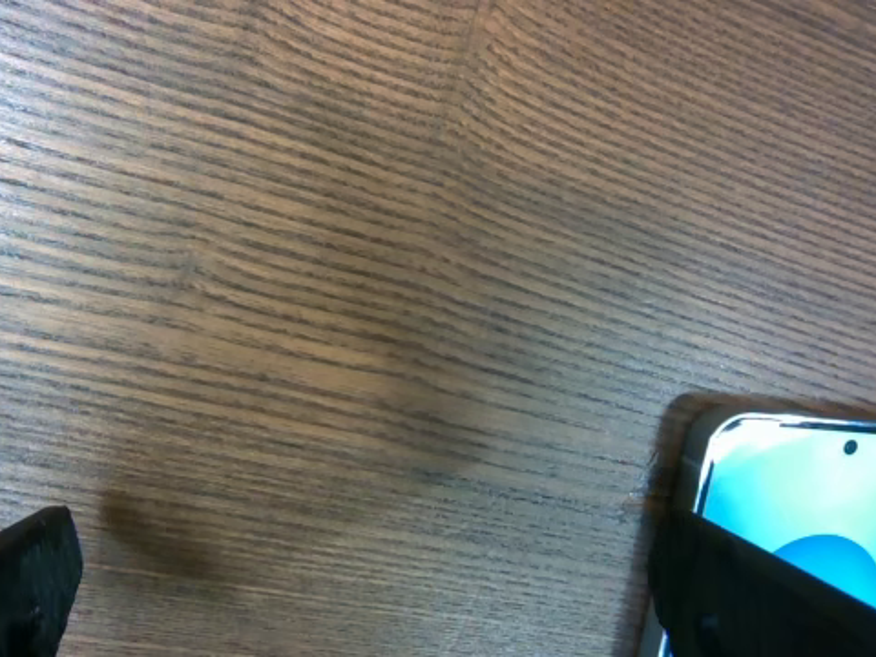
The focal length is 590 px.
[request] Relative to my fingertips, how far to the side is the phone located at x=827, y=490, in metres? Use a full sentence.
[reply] Measured sideways from the fingers, the position of the phone located at x=827, y=490 is 0.101 metres right.
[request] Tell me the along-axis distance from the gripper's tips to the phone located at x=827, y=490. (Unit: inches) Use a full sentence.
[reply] Along the tool axis, the phone located at x=827, y=490 sits beyond the tool tip by 1.2 inches.
